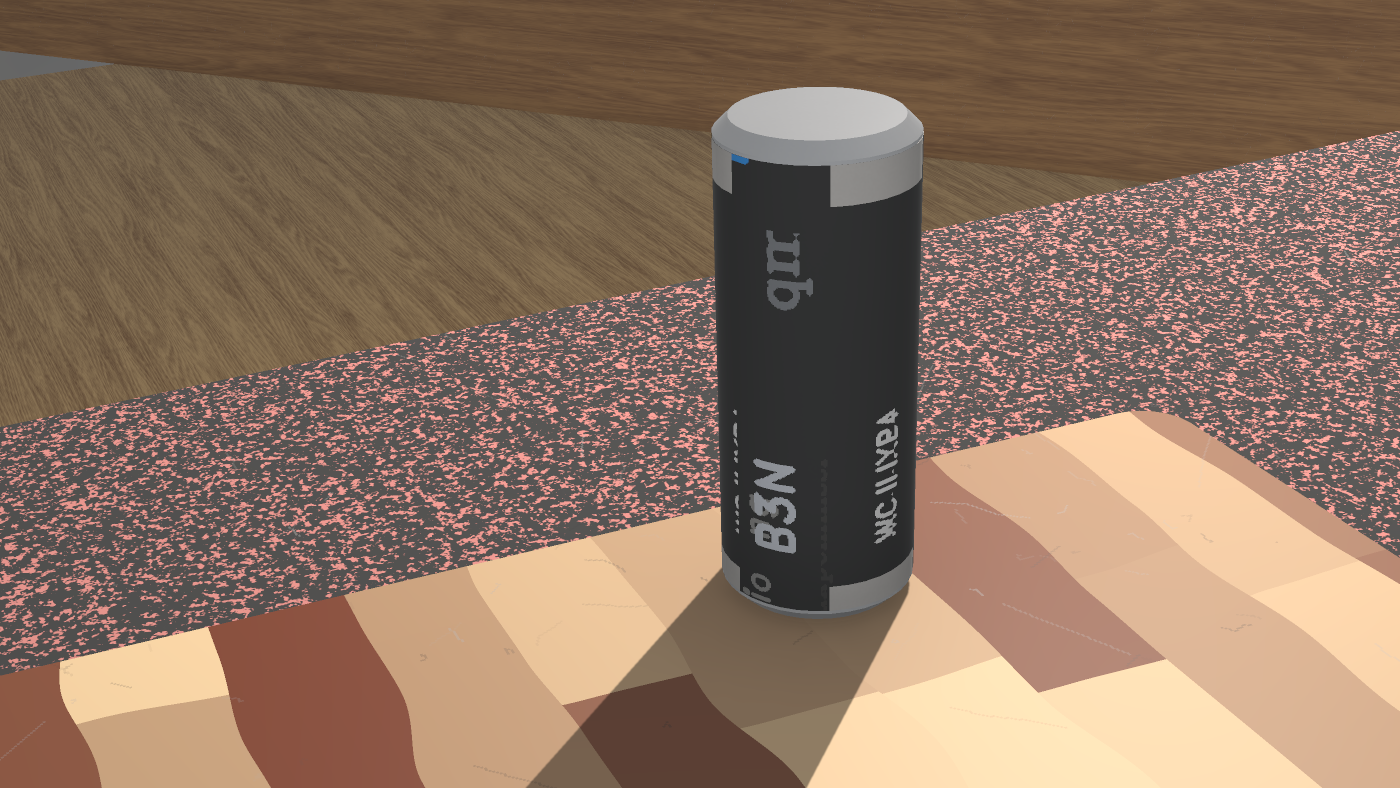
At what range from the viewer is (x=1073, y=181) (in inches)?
143.87

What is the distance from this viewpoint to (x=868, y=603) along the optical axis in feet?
1.686

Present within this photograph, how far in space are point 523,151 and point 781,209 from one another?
3.492 m

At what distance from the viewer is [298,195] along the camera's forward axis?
3.699m

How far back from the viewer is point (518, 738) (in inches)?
18.56

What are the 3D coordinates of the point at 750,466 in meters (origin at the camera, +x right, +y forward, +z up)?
(0.013, 0.501, -0.019)

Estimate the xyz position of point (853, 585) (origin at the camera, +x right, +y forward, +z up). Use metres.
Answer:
(0.041, 0.509, -0.051)

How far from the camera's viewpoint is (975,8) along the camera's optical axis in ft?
11.947

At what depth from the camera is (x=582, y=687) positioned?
491 millimetres

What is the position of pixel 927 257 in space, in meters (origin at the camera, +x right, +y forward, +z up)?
(0.090, 0.761, 0.054)

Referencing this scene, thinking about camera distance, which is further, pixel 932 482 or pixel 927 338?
pixel 927 338

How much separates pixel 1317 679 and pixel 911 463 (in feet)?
0.380

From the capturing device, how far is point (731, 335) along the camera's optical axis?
0.491 meters

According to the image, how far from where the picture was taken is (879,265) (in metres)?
0.473

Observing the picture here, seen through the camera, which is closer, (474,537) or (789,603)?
(789,603)

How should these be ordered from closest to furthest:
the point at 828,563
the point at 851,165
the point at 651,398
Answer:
the point at 851,165, the point at 828,563, the point at 651,398

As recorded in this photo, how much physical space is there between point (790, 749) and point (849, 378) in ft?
0.305

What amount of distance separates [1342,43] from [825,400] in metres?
3.163

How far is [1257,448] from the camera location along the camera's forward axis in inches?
23.85

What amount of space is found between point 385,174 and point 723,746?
11.255 feet

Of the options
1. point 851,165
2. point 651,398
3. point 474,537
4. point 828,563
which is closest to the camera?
point 851,165

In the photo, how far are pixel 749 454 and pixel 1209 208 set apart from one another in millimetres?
374

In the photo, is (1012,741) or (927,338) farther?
(927,338)
